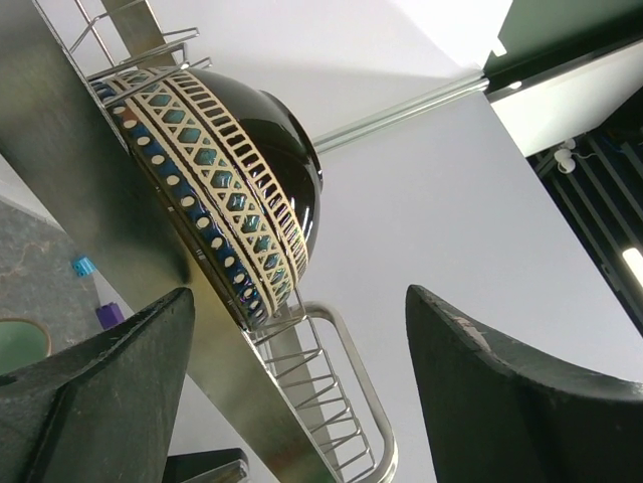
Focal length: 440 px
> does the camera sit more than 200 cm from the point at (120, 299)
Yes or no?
No
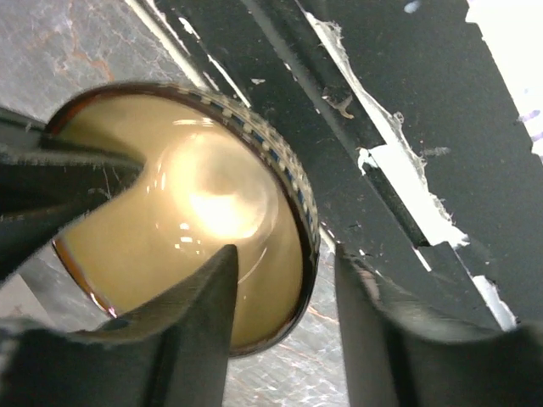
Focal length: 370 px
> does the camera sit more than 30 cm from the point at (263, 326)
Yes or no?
No
